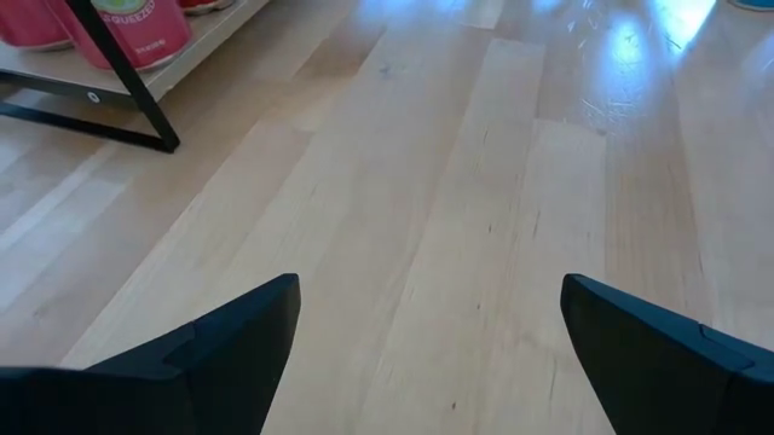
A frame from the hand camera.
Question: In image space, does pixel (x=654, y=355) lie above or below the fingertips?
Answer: below

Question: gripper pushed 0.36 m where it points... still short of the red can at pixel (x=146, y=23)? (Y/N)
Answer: N

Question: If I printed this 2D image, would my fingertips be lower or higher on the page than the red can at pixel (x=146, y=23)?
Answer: lower

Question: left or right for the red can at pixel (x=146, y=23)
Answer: left

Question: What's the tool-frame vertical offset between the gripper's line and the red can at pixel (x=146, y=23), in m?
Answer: 0.086 up

